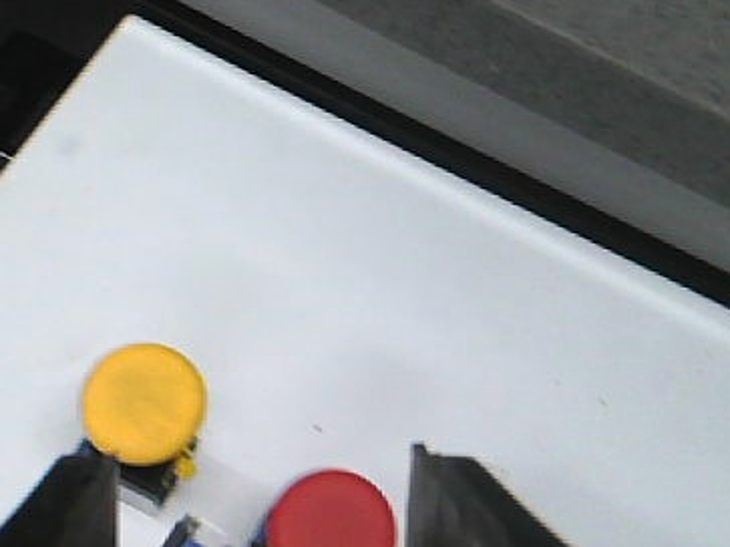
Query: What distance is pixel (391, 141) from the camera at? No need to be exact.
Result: About 45 cm from the camera.
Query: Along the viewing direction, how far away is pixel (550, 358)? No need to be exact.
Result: Approximately 41 cm.
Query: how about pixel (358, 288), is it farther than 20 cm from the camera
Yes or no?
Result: Yes
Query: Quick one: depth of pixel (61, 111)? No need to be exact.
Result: Close to 41 cm.
